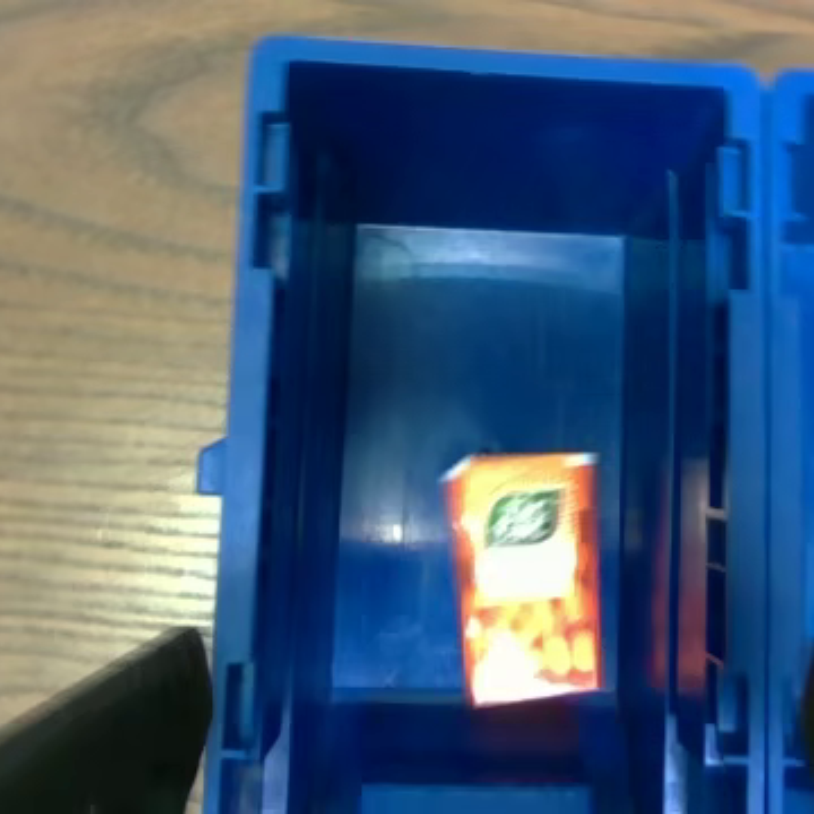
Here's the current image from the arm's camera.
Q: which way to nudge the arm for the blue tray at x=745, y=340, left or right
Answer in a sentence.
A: Horizontally, the blue tray at x=745, y=340 is offset from the gripper to the right.
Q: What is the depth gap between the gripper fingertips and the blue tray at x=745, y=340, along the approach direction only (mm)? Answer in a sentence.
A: Measured along the approach axis, the fingertips are short of the blue tray at x=745, y=340 by 58 millimetres.
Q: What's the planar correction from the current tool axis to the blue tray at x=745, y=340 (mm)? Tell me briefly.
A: Move 43 millimetres to the right and 26 millimetres up.
